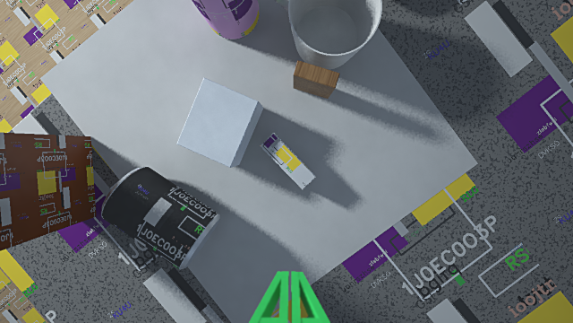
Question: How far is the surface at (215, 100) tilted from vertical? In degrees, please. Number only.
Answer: 90

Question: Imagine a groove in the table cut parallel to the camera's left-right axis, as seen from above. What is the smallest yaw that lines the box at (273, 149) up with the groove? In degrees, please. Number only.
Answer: 46

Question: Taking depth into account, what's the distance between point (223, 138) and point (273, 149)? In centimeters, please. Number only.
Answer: 5.8

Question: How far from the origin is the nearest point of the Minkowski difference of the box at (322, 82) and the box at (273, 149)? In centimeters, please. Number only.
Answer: 6.1

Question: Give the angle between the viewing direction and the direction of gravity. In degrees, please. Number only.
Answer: 4

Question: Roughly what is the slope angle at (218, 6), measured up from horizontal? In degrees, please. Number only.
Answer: 90

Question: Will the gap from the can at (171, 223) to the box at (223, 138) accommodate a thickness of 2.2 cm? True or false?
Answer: True.

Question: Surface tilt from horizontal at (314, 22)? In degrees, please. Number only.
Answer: 0

